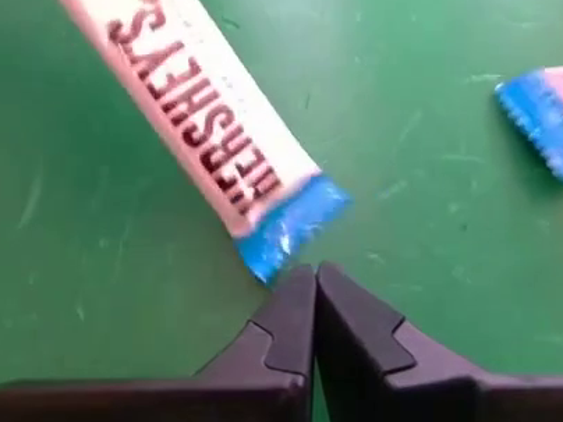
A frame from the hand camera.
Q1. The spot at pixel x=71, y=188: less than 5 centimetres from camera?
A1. no

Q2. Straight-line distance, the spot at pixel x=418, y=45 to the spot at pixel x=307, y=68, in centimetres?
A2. approx. 3.5 centimetres

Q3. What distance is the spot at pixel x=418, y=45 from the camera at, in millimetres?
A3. approx. 138 millimetres

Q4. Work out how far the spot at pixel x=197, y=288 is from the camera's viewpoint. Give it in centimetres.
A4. approx. 11.6 centimetres

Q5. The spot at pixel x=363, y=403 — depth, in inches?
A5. approx. 2.6 inches

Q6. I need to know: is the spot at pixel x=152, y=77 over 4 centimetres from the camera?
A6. yes

